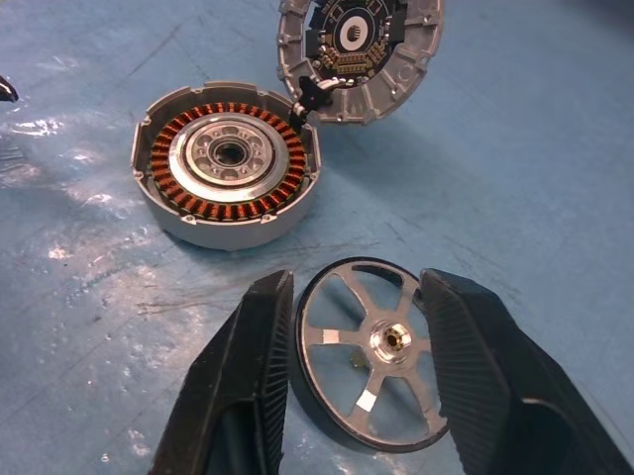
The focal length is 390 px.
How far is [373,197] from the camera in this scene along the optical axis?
271mm

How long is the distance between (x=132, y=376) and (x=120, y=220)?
0.095 metres

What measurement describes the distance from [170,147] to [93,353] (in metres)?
0.122

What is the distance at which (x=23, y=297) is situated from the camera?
0.700ft

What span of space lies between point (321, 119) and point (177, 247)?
0.388ft

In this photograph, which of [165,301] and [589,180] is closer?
[165,301]

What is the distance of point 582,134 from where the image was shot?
12.62 inches

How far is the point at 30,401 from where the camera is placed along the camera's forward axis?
193mm

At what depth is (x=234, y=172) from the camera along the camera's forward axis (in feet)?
0.753

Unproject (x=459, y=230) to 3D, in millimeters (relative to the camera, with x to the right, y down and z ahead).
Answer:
(99, -5, 266)

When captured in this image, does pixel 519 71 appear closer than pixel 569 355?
No

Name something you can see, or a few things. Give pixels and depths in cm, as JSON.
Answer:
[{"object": "spoked rotor", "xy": [373, 351], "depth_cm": 18.9}, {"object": "motor housing", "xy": [228, 160], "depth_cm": 23.5}]

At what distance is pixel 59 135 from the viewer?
0.263 metres

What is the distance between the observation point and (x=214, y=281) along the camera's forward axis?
232mm

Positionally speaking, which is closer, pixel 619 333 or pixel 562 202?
pixel 619 333

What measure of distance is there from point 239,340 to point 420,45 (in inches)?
7.49

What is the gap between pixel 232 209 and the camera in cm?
22.0

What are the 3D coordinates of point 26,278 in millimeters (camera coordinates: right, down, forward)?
(-163, 24, 218)
